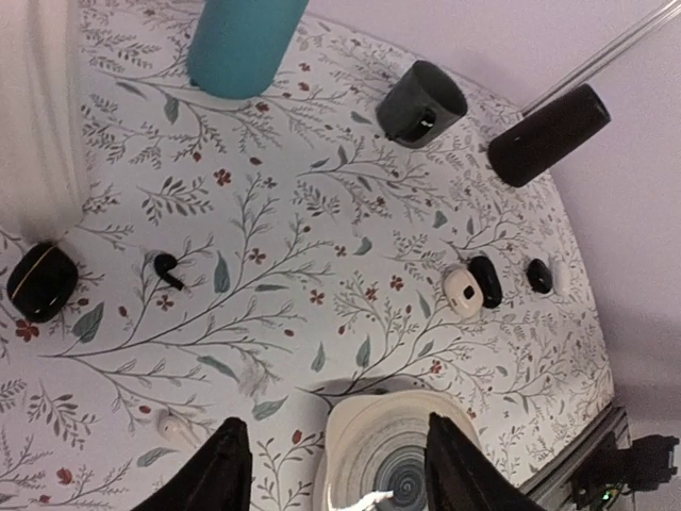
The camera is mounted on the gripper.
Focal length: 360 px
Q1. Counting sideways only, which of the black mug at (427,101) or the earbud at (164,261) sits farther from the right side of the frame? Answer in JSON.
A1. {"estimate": "the earbud"}

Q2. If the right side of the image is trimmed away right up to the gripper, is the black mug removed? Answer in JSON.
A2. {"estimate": "yes"}

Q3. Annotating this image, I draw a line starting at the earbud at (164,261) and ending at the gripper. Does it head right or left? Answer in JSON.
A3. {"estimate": "right"}

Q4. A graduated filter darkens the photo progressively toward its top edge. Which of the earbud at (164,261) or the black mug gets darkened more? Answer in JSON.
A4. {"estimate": "the black mug"}

